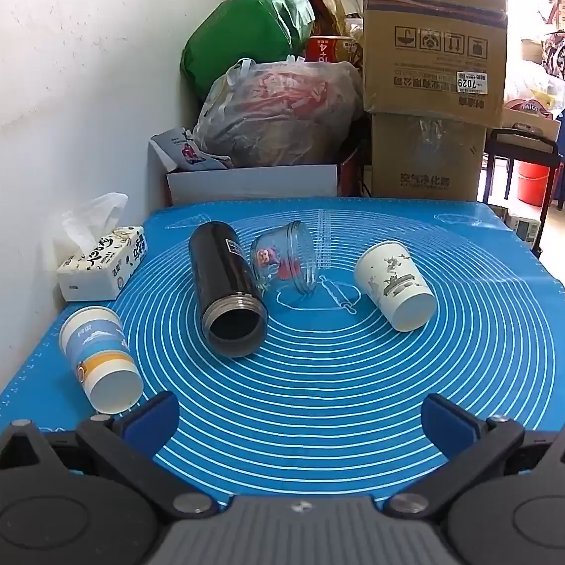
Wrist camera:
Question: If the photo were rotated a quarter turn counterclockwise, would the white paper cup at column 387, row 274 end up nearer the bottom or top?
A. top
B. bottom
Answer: A

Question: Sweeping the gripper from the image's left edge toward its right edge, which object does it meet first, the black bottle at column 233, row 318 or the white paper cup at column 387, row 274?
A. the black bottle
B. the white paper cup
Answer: A

